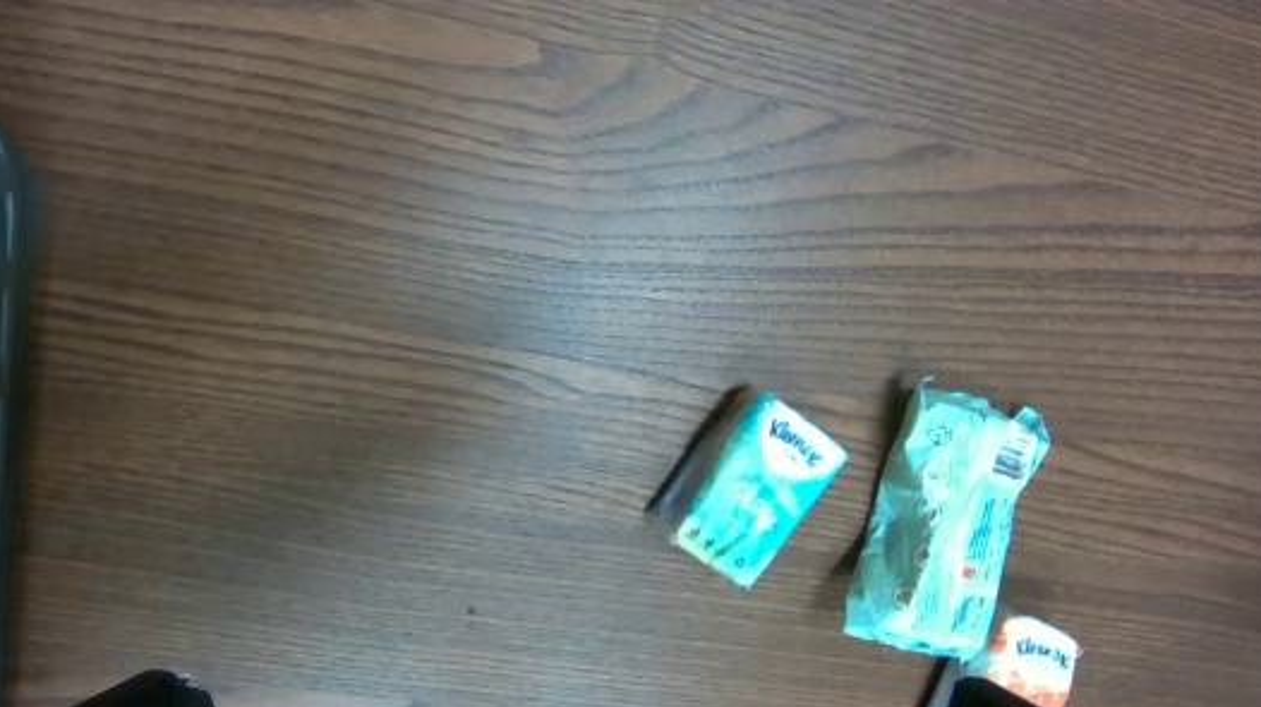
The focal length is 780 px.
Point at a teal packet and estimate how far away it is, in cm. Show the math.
Pixel: (967, 454)
Edge pixels: (907, 647), (984, 400)
Apparent size = √((984 − 907)² + (647 − 400)²) = 259 px
Physical size ≈ 11.5 cm
Depth = focal length × physical size / apparent size = 780 × 11.5 / 259 = 34.6 cm
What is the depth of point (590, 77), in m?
0.313
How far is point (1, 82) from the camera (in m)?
0.279
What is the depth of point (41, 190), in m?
0.288
